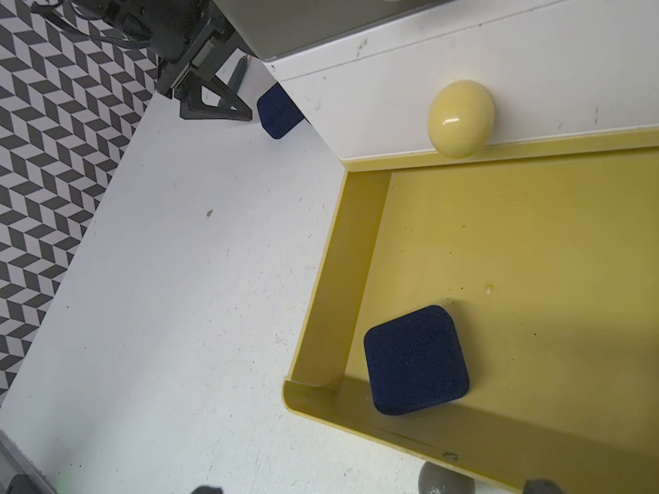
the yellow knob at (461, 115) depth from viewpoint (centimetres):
15.1
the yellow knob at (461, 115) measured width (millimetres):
27
